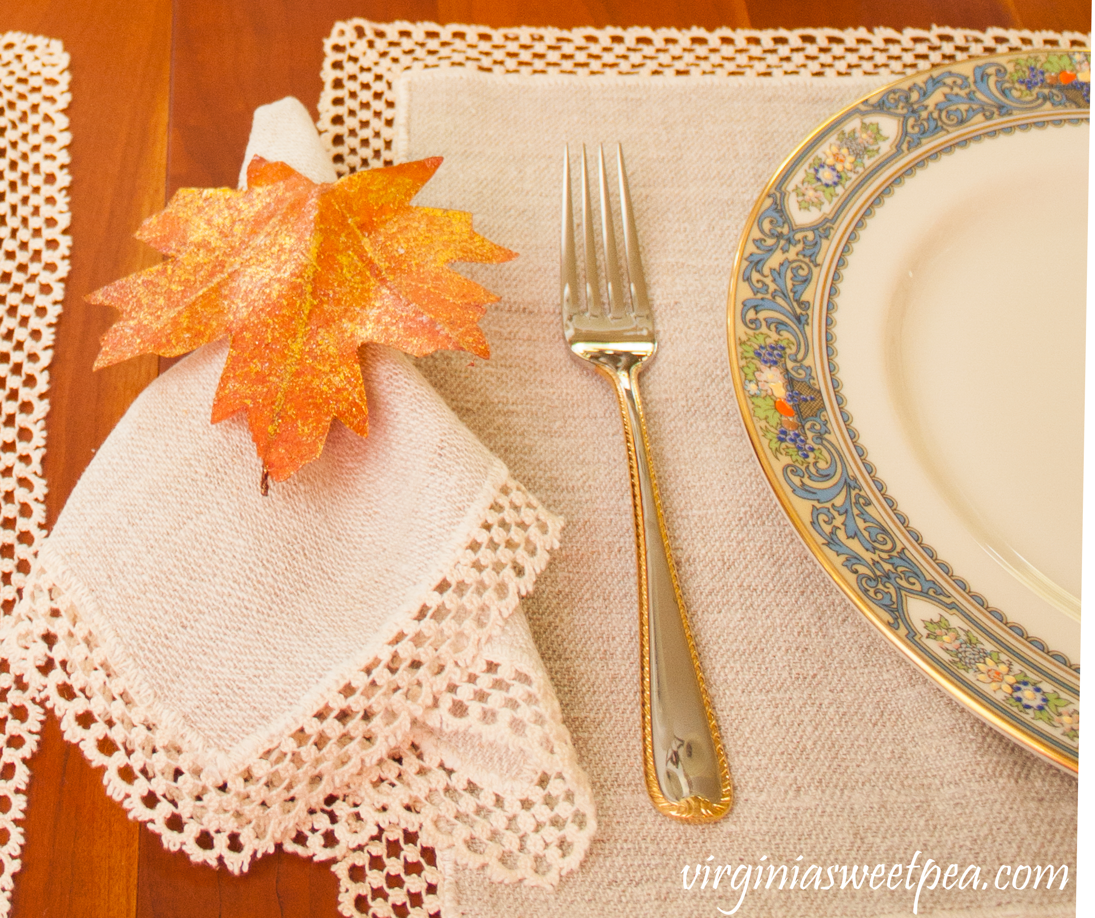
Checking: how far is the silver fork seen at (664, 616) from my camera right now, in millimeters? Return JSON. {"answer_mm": 289}
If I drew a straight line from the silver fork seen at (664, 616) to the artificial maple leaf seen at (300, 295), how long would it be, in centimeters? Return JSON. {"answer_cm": 13.2}
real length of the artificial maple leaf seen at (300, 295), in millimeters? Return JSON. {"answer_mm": 116}
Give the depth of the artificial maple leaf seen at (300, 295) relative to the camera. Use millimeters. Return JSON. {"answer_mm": 287}
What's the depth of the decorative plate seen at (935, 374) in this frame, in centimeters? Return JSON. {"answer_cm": 31.5}
